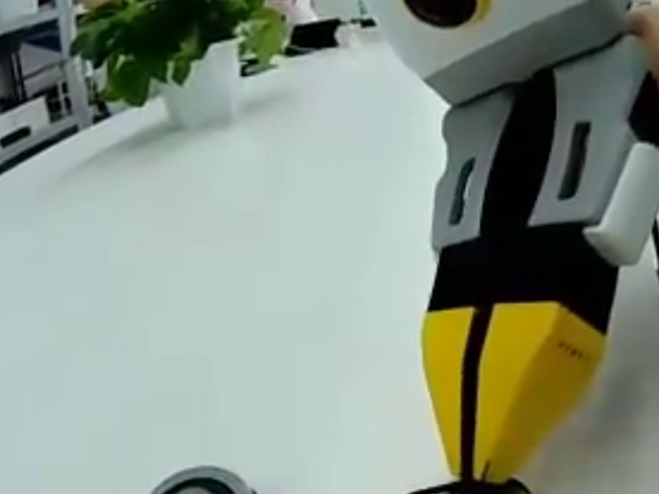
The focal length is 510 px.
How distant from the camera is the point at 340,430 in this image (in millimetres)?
179

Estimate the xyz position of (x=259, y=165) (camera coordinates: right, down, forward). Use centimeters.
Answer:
(-7.4, -8.1, 51.0)

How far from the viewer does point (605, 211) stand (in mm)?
109

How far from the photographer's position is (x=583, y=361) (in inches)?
4.29

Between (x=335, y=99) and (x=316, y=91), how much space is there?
0.389 ft

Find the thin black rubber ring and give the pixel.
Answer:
(454, 488)

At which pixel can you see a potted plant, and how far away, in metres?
(175, 20), 0.707 metres

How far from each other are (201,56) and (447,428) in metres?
0.747

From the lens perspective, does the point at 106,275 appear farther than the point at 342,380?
Yes

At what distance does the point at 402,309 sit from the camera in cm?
24.0

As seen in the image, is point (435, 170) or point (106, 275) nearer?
point (106, 275)

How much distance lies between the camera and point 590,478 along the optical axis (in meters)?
0.132

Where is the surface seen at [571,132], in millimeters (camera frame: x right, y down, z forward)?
(66, -33, 127)

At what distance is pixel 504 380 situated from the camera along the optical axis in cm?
11.1

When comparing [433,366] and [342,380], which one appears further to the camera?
[342,380]

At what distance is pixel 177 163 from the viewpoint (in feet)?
1.974

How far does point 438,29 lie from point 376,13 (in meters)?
0.021

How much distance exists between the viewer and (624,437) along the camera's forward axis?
0.141 metres

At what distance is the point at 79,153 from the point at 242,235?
71.0 centimetres
